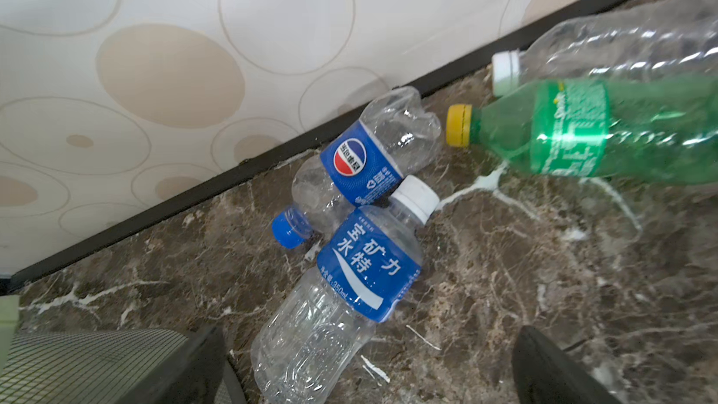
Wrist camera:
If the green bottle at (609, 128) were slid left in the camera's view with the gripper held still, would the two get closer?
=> Yes
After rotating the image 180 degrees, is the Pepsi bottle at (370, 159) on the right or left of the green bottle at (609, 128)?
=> Right
